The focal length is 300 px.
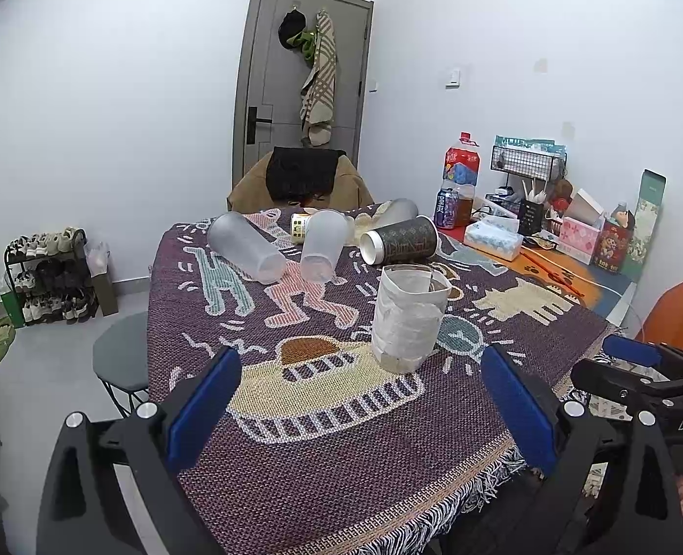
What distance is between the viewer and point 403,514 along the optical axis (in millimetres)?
169

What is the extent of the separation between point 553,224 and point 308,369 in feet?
3.141

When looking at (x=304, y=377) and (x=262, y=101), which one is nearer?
(x=304, y=377)

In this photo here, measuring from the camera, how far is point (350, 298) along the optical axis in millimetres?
455

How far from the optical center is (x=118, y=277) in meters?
1.608

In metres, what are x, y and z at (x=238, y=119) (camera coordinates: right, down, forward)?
(-0.650, -0.967, 1.598)

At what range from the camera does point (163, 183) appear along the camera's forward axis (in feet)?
5.068

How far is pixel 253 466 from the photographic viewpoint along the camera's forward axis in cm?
19.9

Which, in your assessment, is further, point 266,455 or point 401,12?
point 401,12

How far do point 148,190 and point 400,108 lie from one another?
64.32 inches

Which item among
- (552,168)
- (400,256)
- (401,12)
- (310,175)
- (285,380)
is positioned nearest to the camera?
(285,380)

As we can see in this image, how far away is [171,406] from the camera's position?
2.92 inches

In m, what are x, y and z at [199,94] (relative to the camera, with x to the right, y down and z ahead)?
(-0.873, -1.075, 1.405)

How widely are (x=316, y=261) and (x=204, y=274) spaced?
192 millimetres

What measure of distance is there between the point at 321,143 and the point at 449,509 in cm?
194.9

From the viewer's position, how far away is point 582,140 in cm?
75.3

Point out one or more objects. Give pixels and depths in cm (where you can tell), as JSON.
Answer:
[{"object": "clear plastic cup", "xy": [409, 321]}, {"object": "dark jacket", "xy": [304, 179], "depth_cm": 119.2}, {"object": "patterned tablecloth", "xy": [311, 419], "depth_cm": 25.3}, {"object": "grey stool", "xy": [121, 360], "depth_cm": 68.1}, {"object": "tissue box", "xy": [494, 240], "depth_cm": 66.8}, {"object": "dark patterned cup", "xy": [402, 240], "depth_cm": 54.3}]

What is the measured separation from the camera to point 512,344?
0.359 meters
